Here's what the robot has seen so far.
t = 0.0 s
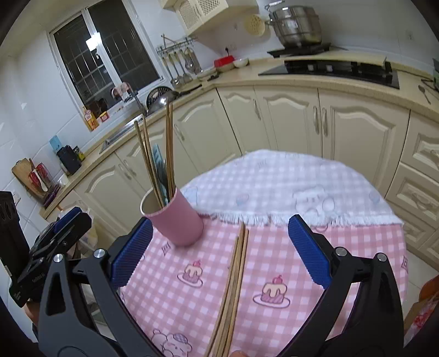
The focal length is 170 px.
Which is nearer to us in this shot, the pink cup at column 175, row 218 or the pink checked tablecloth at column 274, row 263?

the pink checked tablecloth

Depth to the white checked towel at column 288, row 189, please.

0.320 m

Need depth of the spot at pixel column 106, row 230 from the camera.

1.065 m

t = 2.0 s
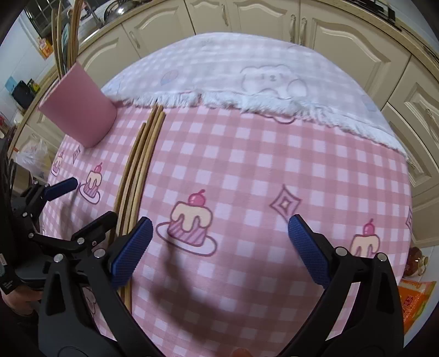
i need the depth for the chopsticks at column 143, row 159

0.162 m

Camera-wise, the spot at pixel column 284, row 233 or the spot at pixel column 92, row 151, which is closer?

the spot at pixel column 284, row 233

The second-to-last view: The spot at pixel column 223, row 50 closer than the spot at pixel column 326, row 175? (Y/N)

N

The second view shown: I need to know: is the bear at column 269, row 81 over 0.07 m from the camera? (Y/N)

Y

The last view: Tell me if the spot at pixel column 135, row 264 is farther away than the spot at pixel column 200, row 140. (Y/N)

N

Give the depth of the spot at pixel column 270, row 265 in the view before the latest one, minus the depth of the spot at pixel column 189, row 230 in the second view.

0.097 m

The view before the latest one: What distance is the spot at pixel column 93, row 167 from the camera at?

0.897 m

